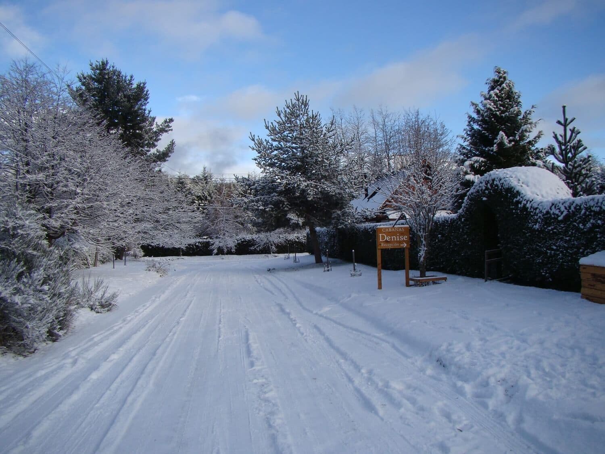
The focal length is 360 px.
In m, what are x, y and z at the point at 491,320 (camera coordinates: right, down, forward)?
(3.06, 1.51, 5.88)

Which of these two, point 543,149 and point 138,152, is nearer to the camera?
point 543,149

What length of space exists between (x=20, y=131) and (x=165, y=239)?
60.8 ft

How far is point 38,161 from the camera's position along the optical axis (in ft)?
39.1

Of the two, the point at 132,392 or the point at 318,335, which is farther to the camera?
the point at 318,335

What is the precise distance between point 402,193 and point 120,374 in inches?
373

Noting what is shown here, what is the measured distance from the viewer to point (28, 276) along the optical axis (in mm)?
6027

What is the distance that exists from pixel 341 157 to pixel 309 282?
9251 millimetres

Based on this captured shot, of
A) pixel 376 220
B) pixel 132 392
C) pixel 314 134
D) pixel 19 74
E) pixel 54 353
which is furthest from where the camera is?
pixel 376 220

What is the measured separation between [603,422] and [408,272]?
699cm

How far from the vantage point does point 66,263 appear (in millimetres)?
7879

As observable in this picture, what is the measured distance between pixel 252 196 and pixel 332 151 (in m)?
4.84

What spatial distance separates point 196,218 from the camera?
3269cm

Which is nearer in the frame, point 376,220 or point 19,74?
point 19,74

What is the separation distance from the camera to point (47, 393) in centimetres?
437

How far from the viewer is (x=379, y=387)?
4.17 meters

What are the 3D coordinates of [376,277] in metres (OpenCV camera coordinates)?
(2.62, 1.78, 12.80)

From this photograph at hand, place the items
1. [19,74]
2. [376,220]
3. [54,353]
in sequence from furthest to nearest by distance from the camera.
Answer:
[376,220]
[19,74]
[54,353]

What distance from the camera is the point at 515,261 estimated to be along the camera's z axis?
8.77 m

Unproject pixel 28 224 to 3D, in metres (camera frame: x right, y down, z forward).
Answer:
(-4.93, -0.04, 6.53)

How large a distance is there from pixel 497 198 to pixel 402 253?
562 cm

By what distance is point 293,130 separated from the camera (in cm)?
1905

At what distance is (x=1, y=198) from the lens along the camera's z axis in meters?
10.0
